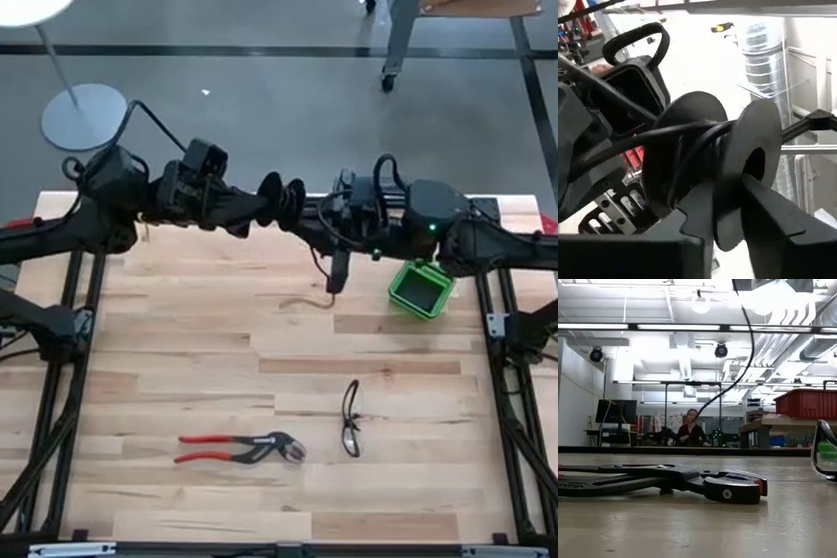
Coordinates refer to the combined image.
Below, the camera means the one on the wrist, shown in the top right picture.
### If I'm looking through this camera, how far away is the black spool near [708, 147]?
Relative to the camera, the black spool near [708, 147] sits at a depth of 0.11 m.

